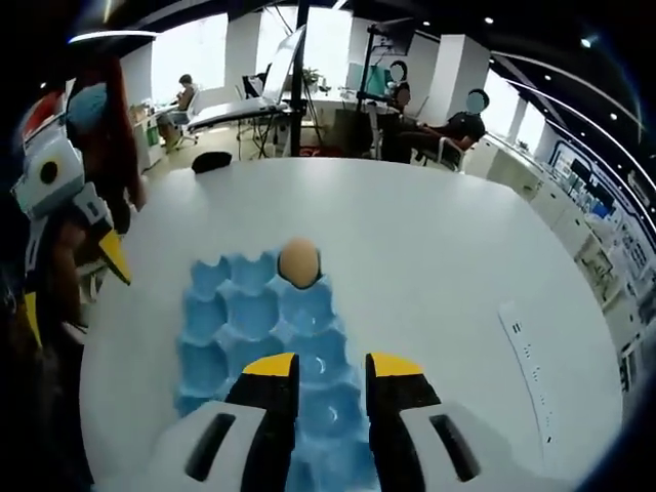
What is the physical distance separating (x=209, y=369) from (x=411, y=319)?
0.691 feet

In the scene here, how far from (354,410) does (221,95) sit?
15.839ft

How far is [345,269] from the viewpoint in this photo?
0.872 feet

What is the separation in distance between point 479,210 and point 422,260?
29.6 centimetres

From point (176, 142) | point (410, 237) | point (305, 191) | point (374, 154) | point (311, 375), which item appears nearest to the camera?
point (311, 375)

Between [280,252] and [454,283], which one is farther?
[454,283]

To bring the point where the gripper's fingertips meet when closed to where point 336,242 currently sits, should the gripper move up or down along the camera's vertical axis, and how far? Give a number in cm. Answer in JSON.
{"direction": "up", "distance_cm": 7.2}

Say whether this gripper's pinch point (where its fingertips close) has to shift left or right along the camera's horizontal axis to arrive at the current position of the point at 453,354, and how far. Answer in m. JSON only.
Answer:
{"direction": "right", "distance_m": 0.125}

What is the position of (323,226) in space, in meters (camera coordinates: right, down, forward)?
(-0.012, -0.042, 0.318)

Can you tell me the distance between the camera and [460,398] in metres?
0.159

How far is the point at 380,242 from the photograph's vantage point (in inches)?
12.08

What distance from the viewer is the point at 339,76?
3.086 m

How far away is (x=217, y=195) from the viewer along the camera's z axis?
13.88 inches

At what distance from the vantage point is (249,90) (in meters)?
1.613

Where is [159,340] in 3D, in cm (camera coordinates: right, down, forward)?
(-18.6, 9.3, 16.4)

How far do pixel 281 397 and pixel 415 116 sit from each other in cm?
261.9

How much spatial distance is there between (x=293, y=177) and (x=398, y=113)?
1931 millimetres

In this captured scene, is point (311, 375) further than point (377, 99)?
No

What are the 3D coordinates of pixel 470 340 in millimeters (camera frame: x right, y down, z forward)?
(169, 104, 207)

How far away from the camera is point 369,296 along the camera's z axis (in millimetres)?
242

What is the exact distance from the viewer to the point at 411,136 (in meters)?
1.472

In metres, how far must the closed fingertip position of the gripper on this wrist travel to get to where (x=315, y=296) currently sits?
0.081

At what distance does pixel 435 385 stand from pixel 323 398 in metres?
0.119

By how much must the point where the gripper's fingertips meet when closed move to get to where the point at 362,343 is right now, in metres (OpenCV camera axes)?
(0.019, 0.033, 0.073)

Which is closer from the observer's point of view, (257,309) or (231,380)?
(231,380)

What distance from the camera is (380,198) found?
0.393 meters

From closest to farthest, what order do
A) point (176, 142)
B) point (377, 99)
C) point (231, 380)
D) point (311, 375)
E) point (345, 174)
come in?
1. point (231, 380)
2. point (311, 375)
3. point (345, 174)
4. point (377, 99)
5. point (176, 142)
